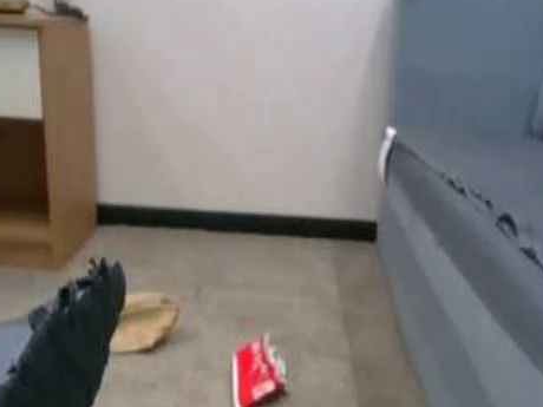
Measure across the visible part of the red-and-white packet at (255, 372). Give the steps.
True size ≈ 10.0 cm
Endpoints: (231, 382), (283, 363)
Size in pixels = √((283 − 231)² + (382 − 363)²) = 55 px
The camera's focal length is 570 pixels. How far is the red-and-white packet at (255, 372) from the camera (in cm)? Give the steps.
Depth = focal length × true size ÷ size in pixels = 570 × 10.0 ÷ 55 = 103.6 cm
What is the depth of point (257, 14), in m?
1.57
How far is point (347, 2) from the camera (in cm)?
157.0
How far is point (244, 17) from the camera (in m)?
1.57
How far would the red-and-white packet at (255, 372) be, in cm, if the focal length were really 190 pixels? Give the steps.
Depth = focal length × true size ÷ size in pixels = 190 × 10.0 ÷ 55 = 34.5 cm
